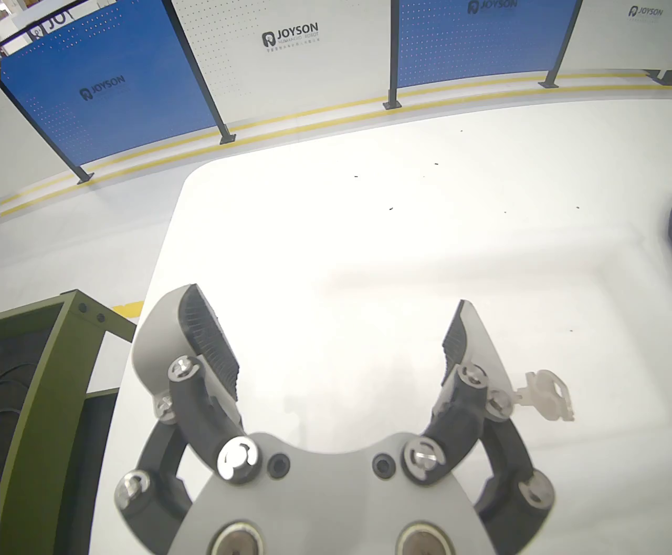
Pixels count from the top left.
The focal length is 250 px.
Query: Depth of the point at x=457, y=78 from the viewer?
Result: 2.04 m
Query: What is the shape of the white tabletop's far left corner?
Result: Rounded
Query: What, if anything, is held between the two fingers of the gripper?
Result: The gripper is holding nothing between its fingers.
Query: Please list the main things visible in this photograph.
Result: Gripper, white table, blue and white panels, green frame, small translucent part
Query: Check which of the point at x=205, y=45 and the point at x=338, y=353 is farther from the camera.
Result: the point at x=205, y=45
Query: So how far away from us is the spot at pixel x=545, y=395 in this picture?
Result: 0.15 m
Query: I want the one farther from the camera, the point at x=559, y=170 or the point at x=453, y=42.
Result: the point at x=453, y=42
